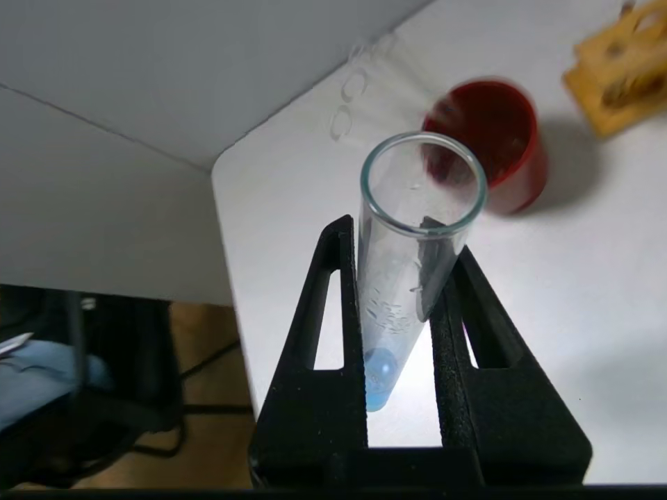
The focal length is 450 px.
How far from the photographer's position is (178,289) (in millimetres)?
980

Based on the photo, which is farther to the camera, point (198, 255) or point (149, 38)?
point (198, 255)

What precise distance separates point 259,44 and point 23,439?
2.911 ft

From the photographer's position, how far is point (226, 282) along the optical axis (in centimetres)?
102.1

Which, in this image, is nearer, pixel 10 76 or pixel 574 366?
pixel 574 366

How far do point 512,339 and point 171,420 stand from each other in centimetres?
113.1

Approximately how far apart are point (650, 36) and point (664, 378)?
0.217 metres

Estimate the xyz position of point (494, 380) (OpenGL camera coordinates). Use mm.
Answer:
(28, -23, -78)

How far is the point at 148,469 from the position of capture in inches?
68.24

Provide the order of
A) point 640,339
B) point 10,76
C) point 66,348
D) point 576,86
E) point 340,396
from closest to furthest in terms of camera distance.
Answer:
point 340,396 < point 640,339 < point 576,86 < point 10,76 < point 66,348

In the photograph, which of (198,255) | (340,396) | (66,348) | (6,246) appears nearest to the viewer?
(340,396)

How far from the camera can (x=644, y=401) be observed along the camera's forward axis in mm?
292

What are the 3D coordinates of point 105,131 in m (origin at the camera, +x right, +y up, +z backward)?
(-0.256, 0.133, -0.510)

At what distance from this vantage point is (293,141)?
0.523 metres

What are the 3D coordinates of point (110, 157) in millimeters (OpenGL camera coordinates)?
(-269, 112, -552)

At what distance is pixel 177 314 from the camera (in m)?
1.902

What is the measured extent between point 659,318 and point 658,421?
6.8cm

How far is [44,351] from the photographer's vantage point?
104.3 centimetres

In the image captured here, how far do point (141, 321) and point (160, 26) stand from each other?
35.15 inches

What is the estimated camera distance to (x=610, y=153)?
0.332 m

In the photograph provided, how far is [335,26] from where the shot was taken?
1.480 ft

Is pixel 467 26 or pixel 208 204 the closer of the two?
pixel 467 26

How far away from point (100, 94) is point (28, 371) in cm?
78.7
